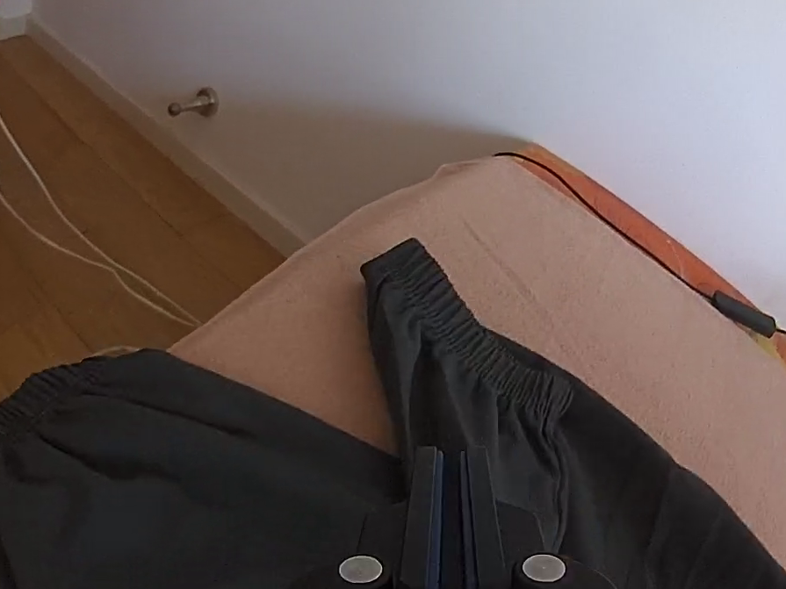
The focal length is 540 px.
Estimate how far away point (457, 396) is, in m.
0.22
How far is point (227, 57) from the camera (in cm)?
66.4
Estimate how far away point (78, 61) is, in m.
0.80
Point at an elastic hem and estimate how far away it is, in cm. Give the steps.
Pixel: (541, 391)
Endpoints: (383, 254), (554, 415)
Size in the image = sqrt((554 - 383)**2 + (415 - 254)**2) = 235 px
Actual size ~ 11.1 cm
Distance from the camera = focal length * actual size / size in the image = 540 * 11.1 / 235 = 25.5 cm
